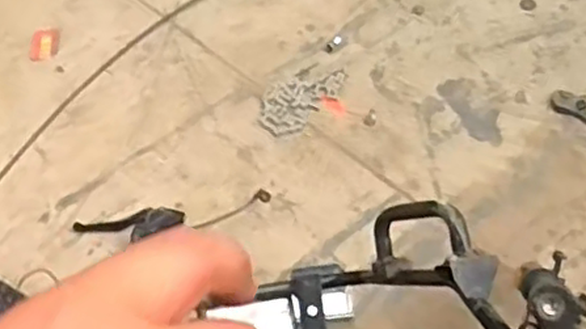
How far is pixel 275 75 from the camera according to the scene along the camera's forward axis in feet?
4.217

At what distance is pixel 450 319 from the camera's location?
3.383 ft

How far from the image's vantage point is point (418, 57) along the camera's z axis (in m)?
1.292

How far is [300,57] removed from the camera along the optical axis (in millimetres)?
1307

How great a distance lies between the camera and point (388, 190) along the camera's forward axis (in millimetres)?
1147

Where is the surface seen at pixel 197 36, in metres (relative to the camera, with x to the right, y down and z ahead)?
(-0.173, -0.232, 1.357)

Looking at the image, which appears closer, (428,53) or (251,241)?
(251,241)

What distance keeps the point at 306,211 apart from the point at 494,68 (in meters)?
0.417

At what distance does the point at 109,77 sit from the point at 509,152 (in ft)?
2.252

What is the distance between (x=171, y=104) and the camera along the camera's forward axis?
127.1cm

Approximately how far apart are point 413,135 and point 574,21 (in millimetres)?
376

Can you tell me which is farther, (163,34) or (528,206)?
(163,34)

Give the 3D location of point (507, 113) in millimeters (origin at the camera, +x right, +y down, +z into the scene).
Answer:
(345, -82, 1214)

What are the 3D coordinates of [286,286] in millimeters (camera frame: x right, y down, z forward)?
(-8, 147, 904)

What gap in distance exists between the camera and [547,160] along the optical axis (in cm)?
116.6

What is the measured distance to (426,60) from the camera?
128.7cm

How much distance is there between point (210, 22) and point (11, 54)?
361 millimetres

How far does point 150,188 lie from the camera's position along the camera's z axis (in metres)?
1.173

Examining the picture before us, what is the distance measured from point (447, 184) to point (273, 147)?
0.279 meters

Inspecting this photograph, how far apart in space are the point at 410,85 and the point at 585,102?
278 mm
